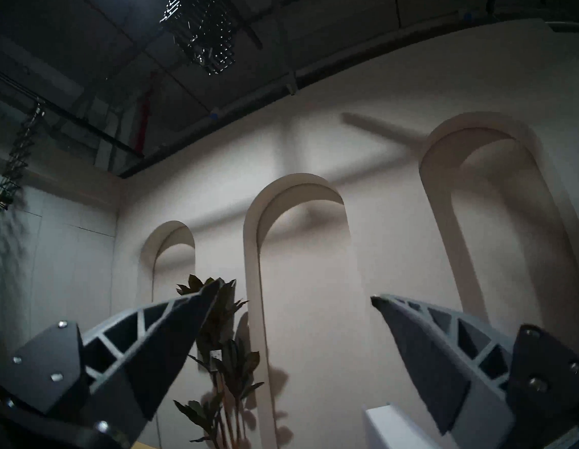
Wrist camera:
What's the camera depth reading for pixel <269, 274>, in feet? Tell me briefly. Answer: Its depth is about 6.3 feet.
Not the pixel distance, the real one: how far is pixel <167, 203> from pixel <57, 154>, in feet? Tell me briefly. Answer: About 4.2 feet apart.
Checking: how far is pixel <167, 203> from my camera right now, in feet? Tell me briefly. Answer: Around 7.9 feet.
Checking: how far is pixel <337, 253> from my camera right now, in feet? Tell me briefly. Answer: The camera is 5.7 feet from pixel <337, 253>.
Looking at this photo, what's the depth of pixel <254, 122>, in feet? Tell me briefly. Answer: Roughly 7.2 feet from the viewpoint.
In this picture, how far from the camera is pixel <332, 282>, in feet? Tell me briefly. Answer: 5.5 feet.
